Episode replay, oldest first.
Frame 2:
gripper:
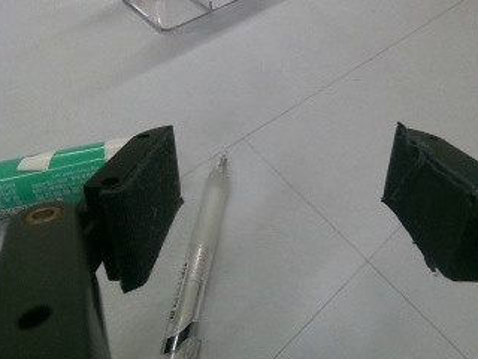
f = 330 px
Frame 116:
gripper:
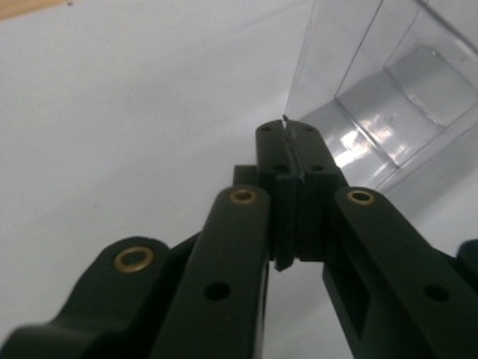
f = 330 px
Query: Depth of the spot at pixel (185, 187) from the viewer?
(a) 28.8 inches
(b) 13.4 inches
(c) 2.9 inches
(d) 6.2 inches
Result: (d) 6.2 inches
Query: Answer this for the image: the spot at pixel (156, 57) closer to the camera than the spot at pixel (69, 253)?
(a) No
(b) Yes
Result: (a) No
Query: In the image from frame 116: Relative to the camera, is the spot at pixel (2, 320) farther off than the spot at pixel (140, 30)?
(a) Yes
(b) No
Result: (b) No
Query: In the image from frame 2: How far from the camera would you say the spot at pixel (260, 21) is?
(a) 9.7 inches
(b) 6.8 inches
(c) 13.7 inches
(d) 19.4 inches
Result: (a) 9.7 inches
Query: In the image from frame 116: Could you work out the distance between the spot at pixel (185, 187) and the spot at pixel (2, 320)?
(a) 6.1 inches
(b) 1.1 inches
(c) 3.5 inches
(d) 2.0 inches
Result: (c) 3.5 inches
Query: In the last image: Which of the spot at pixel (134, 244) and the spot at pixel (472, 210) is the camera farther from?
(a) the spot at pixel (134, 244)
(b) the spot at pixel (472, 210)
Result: (b) the spot at pixel (472, 210)
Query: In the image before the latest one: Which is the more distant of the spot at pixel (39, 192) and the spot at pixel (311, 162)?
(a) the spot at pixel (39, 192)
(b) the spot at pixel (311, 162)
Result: (b) the spot at pixel (311, 162)
